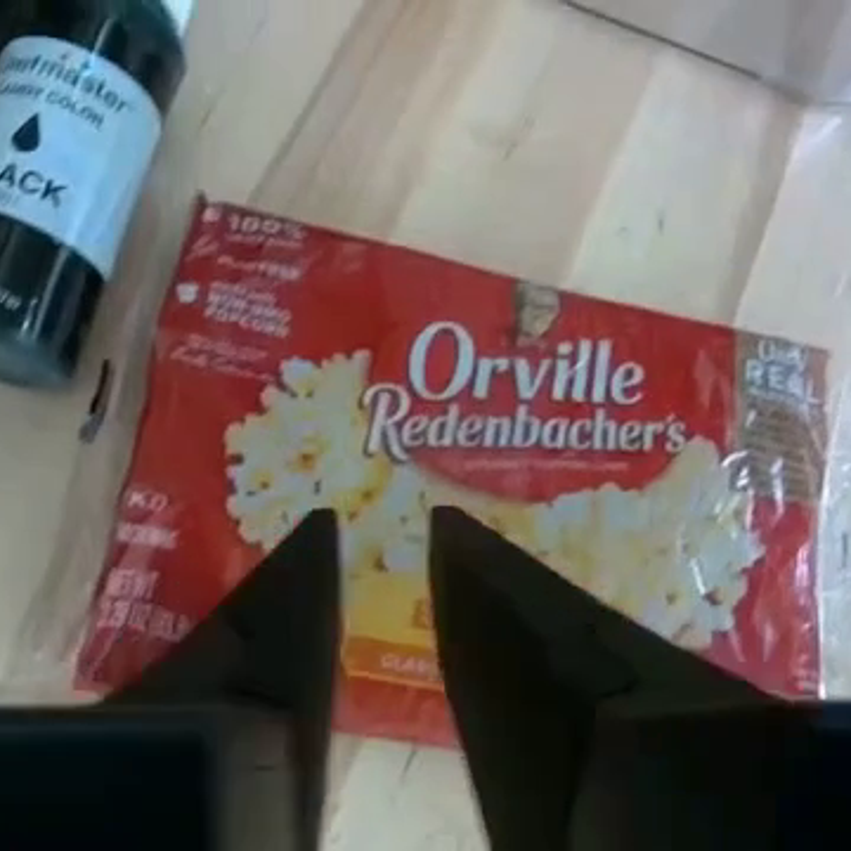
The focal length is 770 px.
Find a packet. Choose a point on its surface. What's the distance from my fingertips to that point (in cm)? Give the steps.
Where the fingertips would meet: at (403, 550), depth ≈ 10.9 cm
Packet: at (391, 381), depth ≈ 16.4 cm
Forward = object depth − fingertip depth = 16.4 − 10.9 = 5.5 cm
Right of the fingertips ≈ 0.3 cm
Down from the fingertips ≈ -2.6 cm
Distance = √(forward² + right² + down²) = √(5.5² + 0.3² + (-2.6)²) = 6.1 cm
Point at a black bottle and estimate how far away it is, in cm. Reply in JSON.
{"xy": [17, 244], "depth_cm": 13.8}
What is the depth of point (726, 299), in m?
0.20
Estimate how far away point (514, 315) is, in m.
0.17
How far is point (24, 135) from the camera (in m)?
0.14
